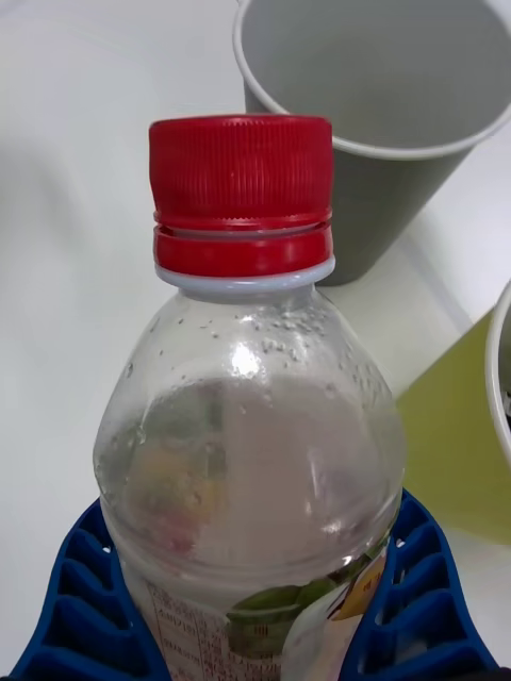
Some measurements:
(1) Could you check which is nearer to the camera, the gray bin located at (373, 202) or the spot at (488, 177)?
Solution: The gray bin located at (373, 202)
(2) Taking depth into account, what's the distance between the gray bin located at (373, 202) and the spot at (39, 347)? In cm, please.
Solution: 34.6 cm
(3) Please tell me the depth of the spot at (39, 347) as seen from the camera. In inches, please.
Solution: 16.8 in
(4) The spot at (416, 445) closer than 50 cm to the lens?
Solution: Yep
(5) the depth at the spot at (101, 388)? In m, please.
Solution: 0.417 m
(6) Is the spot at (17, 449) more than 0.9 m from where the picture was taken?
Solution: Nope
